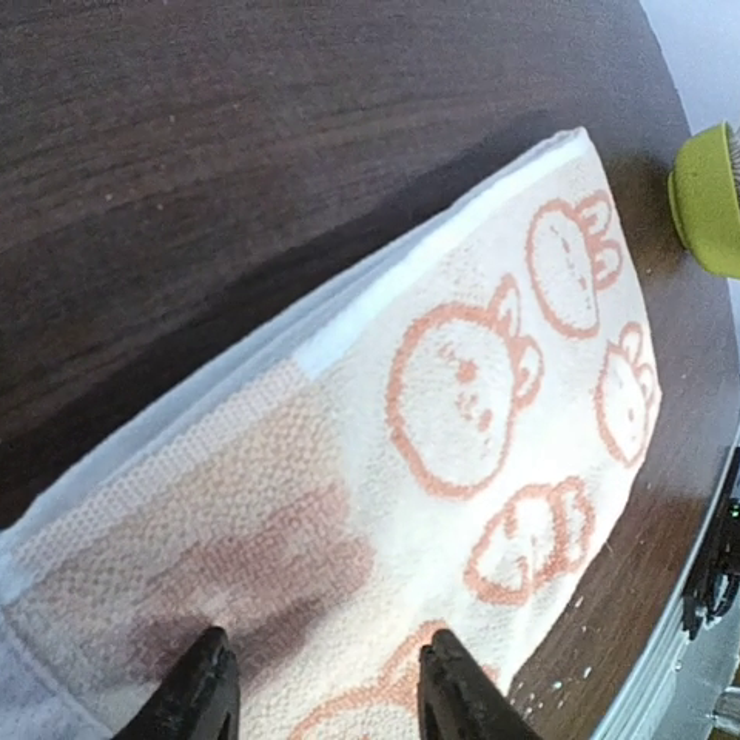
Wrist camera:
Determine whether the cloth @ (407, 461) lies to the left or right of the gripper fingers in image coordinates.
right
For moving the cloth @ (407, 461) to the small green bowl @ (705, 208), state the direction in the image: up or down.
up
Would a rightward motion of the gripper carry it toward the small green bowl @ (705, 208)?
Yep.
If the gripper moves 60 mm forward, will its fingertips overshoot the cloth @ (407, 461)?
Yep.
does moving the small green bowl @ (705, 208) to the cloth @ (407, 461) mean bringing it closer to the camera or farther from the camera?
closer
